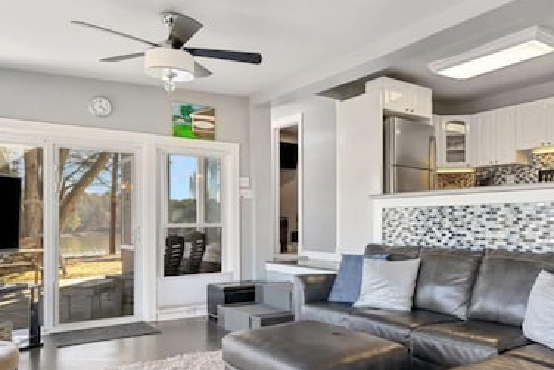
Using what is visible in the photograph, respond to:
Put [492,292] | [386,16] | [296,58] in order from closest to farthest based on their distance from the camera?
1. [492,292]
2. [386,16]
3. [296,58]

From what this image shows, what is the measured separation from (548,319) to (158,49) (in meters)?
3.14

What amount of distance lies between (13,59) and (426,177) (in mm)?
4353

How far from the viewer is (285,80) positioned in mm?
5567

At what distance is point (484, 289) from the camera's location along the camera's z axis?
3.01 m

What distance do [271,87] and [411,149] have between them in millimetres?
1903

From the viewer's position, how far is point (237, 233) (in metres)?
6.14

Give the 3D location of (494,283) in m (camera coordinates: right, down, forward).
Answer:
(1.47, 0.67, 2.96)

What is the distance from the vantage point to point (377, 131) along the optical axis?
16.0 feet

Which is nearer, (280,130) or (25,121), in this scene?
(25,121)

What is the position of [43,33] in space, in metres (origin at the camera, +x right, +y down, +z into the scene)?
(-1.88, -1.23, 4.26)

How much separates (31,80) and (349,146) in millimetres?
3380

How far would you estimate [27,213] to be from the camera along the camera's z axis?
5.25 m

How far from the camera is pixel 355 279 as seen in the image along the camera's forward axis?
3793 millimetres

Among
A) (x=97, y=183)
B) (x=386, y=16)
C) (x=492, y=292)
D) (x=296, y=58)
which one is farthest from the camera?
(x=97, y=183)

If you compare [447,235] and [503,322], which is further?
[447,235]

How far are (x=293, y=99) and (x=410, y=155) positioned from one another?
1.68 m

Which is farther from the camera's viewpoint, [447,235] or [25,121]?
[25,121]

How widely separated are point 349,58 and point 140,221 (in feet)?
9.99

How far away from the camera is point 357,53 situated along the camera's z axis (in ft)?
14.8

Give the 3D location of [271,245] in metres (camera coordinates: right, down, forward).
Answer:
(-0.05, 0.82, 6.36)

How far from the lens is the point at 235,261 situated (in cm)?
613

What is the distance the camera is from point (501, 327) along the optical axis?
105 inches
